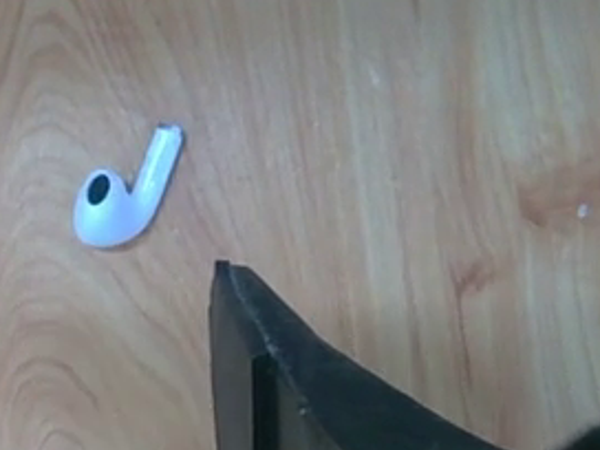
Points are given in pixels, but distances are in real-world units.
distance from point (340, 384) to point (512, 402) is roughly 4.9 inches
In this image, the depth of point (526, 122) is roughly 8.4 inches.
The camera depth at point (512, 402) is 8.3 inches.
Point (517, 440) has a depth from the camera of 8.3 inches.
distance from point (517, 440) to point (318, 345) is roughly 4.5 inches
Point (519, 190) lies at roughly 8.4 inches from the camera.
